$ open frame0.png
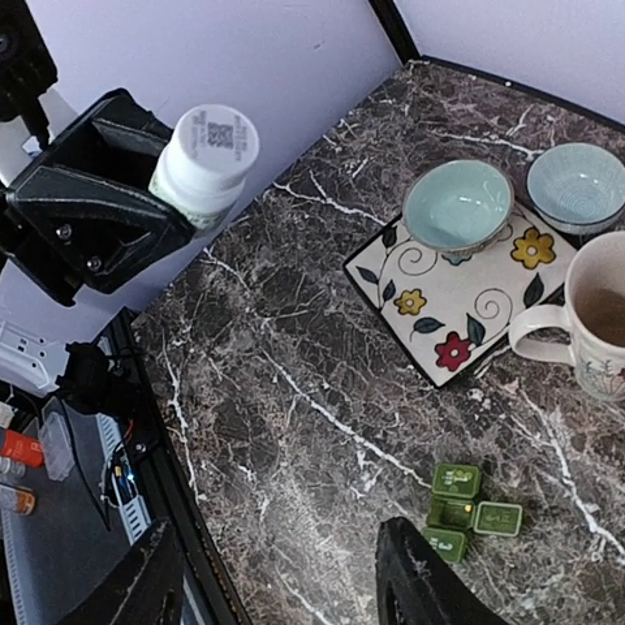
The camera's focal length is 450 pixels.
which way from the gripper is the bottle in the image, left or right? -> Left
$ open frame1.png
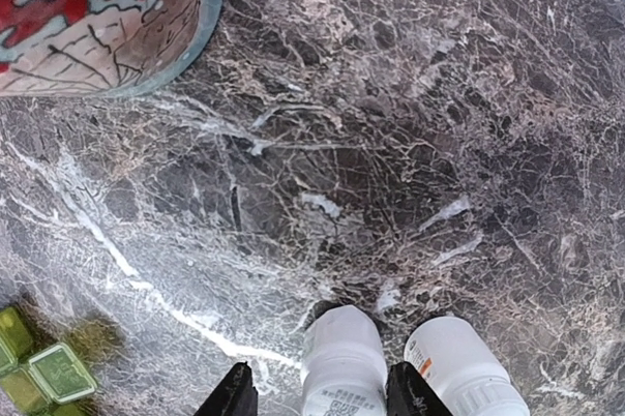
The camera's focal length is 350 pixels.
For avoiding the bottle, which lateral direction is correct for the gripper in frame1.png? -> Left
